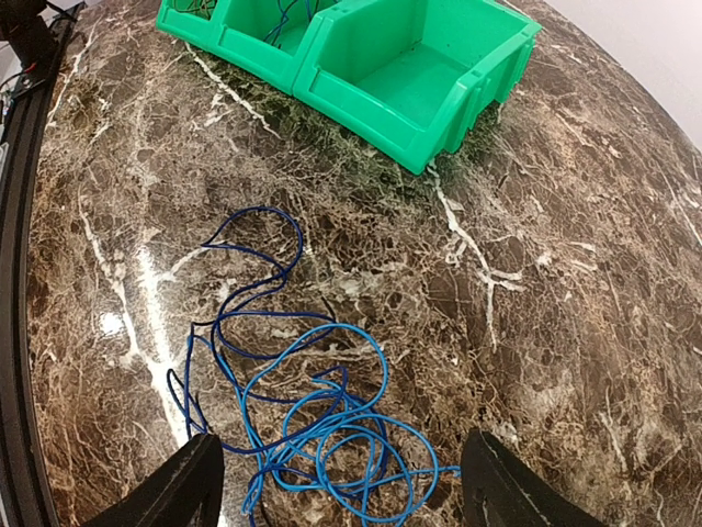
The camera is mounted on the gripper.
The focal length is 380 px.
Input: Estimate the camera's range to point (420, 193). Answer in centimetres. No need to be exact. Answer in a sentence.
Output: Point (420, 193) sits about 26 centimetres away.
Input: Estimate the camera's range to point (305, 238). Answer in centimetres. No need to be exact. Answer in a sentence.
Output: Point (305, 238) sits about 25 centimetres away.
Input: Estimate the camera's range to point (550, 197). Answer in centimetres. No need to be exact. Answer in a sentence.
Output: Point (550, 197) sits about 26 centimetres away.
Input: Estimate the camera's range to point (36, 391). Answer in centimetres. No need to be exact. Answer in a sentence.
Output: Point (36, 391) sits about 20 centimetres away.
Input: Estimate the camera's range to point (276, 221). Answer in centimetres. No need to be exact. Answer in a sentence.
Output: Point (276, 221) sits about 25 centimetres away.
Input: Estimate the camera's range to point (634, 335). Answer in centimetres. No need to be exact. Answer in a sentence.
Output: Point (634, 335) sits about 21 centimetres away.
